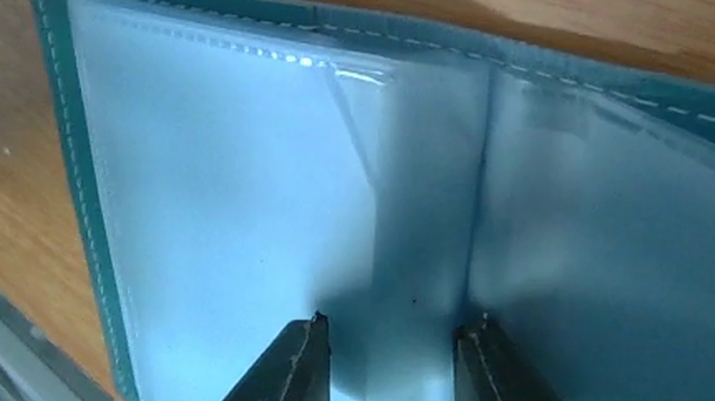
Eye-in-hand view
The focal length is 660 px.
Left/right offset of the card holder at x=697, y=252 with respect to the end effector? 3.2 centimeters to the right
